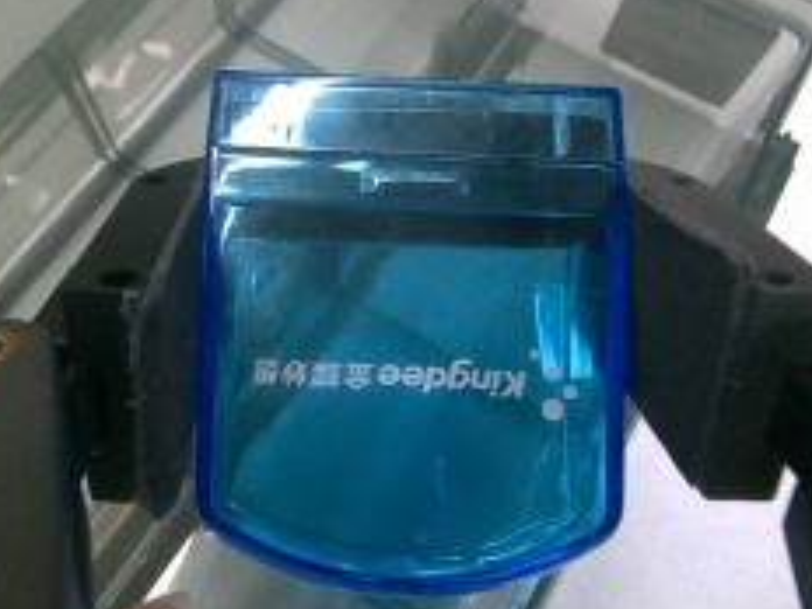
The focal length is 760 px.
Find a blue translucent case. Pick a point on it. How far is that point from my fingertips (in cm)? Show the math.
Where the fingertips would meet: at (390, 250), depth ≈ 10.8 cm
Blue translucent case: at (414, 257), depth ≈ 8.4 cm
Ahead = object depth − fingertip depth = 8.4 − 10.8 = -2.4 cm
Right of the fingertips ≈ 0.2 cm
Down from the fingertips ≈ 0.2 cm
Distance = √(ahead² + right² + down²) = √((-2.4)² + 0.2² + 0.2²) = 2.4 cm
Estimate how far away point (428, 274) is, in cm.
8.3
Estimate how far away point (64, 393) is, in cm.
7.0
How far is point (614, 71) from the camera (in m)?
0.199
